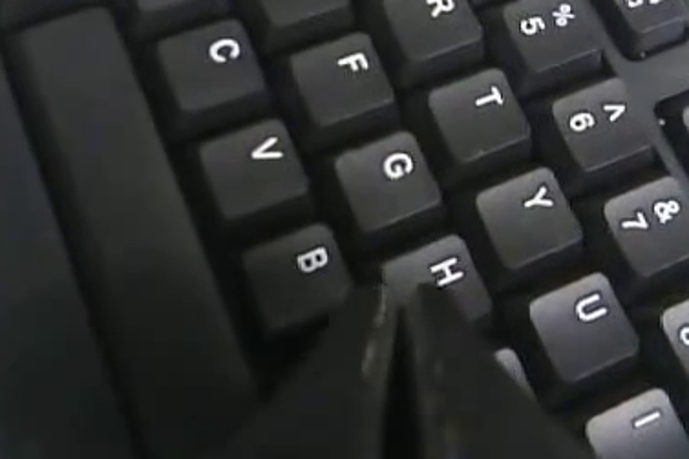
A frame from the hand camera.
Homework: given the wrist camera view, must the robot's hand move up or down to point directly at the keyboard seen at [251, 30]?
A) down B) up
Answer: B)
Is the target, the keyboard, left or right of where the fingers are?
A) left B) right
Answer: A)
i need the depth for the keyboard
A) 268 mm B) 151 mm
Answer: B)
